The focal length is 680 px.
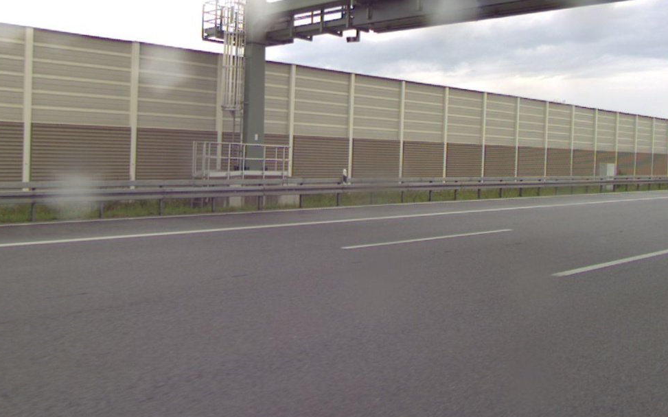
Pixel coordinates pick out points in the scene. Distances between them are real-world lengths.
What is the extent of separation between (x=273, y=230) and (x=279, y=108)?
15.4m

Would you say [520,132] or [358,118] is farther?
[520,132]

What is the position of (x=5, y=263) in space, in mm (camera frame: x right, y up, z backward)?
(-4627, -768, -9146)

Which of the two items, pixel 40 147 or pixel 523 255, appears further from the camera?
pixel 40 147

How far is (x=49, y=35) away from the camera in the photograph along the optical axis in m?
21.1

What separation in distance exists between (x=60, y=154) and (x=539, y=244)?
610 inches

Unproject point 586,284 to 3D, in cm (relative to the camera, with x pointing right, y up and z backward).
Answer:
(304, -88, -896)

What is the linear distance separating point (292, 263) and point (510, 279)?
296 centimetres

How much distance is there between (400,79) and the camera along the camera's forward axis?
35252 millimetres

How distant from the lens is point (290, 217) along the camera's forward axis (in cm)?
1791

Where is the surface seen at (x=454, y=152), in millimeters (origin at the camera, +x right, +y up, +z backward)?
(6570, 3038, -39087)

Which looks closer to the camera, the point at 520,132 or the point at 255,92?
the point at 255,92

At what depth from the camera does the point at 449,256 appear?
1121 centimetres

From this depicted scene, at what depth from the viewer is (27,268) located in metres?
8.88

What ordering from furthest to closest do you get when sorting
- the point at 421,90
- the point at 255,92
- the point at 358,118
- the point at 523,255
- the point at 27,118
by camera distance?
the point at 421,90
the point at 358,118
the point at 255,92
the point at 27,118
the point at 523,255

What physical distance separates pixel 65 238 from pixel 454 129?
97.8 feet

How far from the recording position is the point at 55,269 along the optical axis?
8764mm

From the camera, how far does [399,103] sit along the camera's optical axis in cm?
3541

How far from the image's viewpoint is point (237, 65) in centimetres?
2714

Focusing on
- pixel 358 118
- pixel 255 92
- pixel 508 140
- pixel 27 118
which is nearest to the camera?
pixel 27 118

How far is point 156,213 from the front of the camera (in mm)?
18895

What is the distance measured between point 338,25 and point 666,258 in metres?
14.4

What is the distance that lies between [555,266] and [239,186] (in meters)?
12.8
